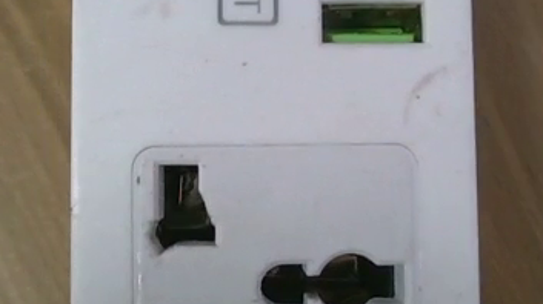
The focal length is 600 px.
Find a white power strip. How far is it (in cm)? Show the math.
Position in the image: (276, 269)
Edge pixels: (73, 139), (473, 139)
Span in the image = 473 - 73 = 400 px
Real span ≈ 4.9 cm
Distance = focal length × real span / span in the image = 600 × 4.9 / 400 = 7.3 cm
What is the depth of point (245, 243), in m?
0.071
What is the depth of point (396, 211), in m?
0.073
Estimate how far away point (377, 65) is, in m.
0.074
